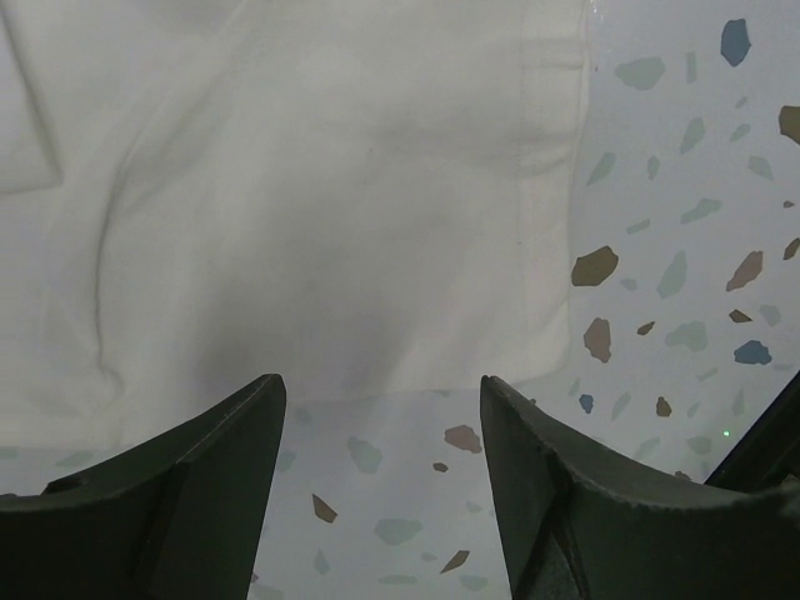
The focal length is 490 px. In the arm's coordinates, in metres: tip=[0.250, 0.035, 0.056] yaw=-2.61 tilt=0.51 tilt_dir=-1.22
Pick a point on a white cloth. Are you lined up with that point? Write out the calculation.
White cloth: at (318, 199)
Spot straight below the gripper: (373, 323)
Gap right in the image ≈ -0.019 m
Gap up in the image ≈ 0.049 m
Image right, in the arm's axes = (cos(yaw), sin(yaw)) = (cos(-2.61), sin(-2.61)) = (-0.862, -0.507)
Image up, in the arm's axes = (-sin(yaw), cos(yaw)) = (0.507, -0.862)
Move = gap right × image right + gap up × image up = -0.019 × (-0.862, -0.507) + 0.049 × (0.507, -0.862) = (0.041, -0.033) m
Target = tip + move = (0.250, 0.035) + (0.041, -0.033) = (0.291, 0.002) m
Length of the move = √(0.041² + (-0.033)²) = 0.053 m
Lined up (within 0.02 m)? 0.053 ≥ 0.02, so no
